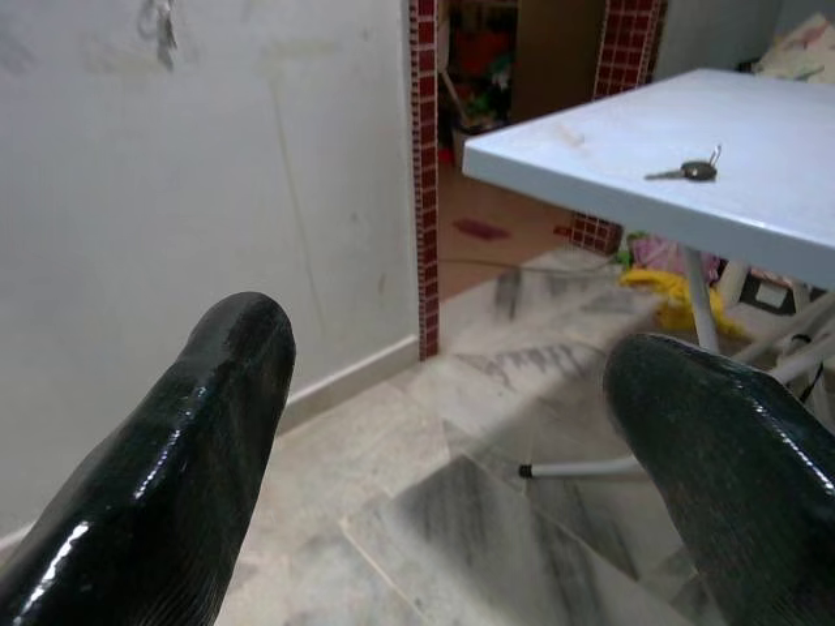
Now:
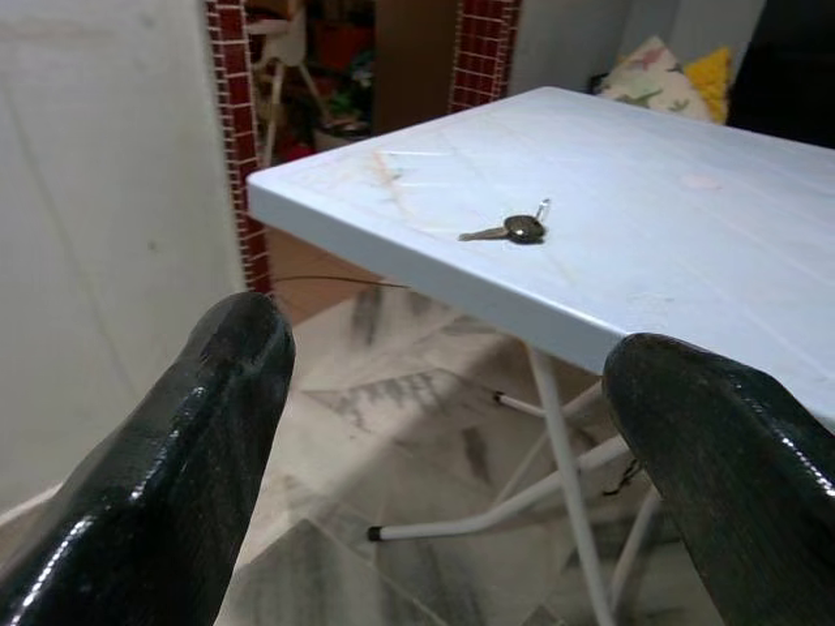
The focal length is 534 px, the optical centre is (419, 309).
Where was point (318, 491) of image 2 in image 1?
[473, 434]
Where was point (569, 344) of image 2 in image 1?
[744, 250]
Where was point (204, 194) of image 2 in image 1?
[392, 174]
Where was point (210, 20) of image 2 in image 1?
[411, 30]
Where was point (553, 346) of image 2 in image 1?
[730, 253]
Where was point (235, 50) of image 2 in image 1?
[427, 54]
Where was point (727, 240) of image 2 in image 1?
out of view
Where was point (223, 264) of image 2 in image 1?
[401, 234]
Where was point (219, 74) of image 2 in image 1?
[414, 75]
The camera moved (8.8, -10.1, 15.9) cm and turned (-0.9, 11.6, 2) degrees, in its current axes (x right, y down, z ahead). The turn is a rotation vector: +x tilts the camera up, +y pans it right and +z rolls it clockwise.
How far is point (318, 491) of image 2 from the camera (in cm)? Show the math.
Same point in image 1: (473, 434)
Lens distortion: small
With the camera's turn undone = (473, 434) rotated by (0.9, -11.6, -2) degrees = (369, 425)
Shift in y = 425 - 491 = -66 px
Pixels from centre = 425 - 309 = 116 px
Depth = (focal length * move down - pixels from centre * move ahead) / shift = (534 * (-10.1) - 116 * 15.9) / (-66) = (-5393.4 - 1844.4) / (-66) = -7237.8 / (-66) = 109.7 cm
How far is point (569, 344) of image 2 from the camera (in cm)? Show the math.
Same point in image 1: (744, 250)
Lens distortion: small
With the camera's turn undone = (744, 250) rotated by (0.9, -11.6, -2) degrees = (609, 239)
Shift in y = 239 - 344 = -105 px
Pixels from centre = 239 - 309 = -70 px
Depth = (focal length * move down - pixels from centre * move ahead) / shift = (534 * (-10.1) - (-70) * 15.9) / (-105) = (-5393.4 - (-1113)) / (-105) = -4280.4 / (-105) = 40.8 cm
